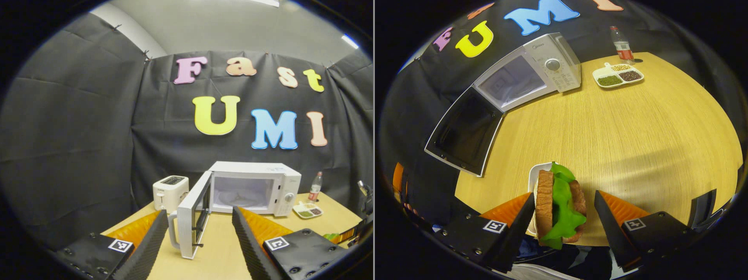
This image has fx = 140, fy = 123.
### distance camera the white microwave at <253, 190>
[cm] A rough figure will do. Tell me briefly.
That's 71 centimeters.

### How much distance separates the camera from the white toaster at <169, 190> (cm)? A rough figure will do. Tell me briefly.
63 centimeters.

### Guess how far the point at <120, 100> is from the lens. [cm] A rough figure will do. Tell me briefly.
That's 98 centimeters.

